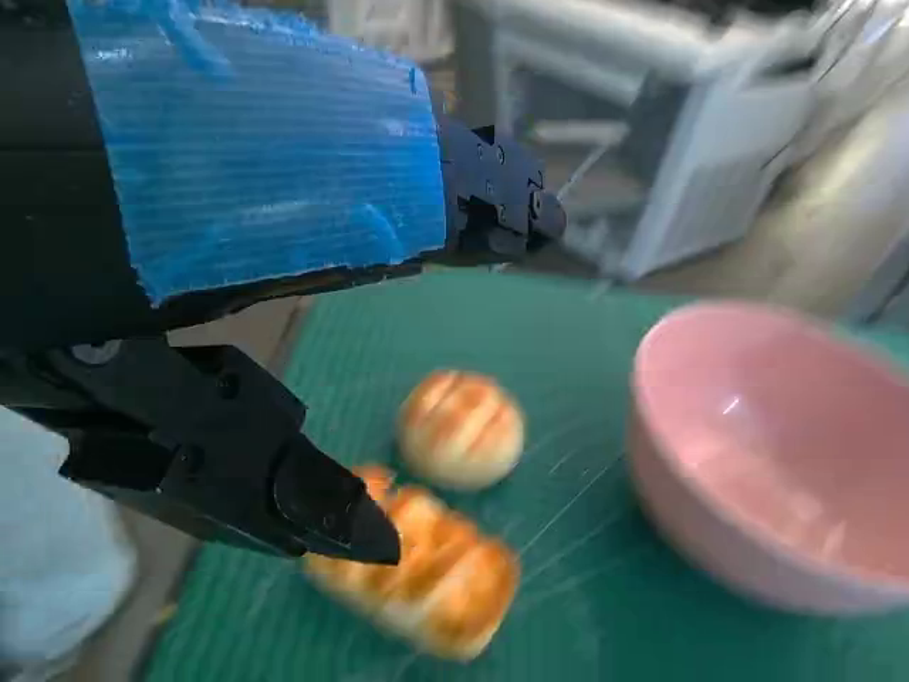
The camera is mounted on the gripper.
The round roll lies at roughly 320 mm from the camera.
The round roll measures 78 mm across.
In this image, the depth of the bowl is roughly 388 mm.
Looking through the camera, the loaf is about 253 mm away.
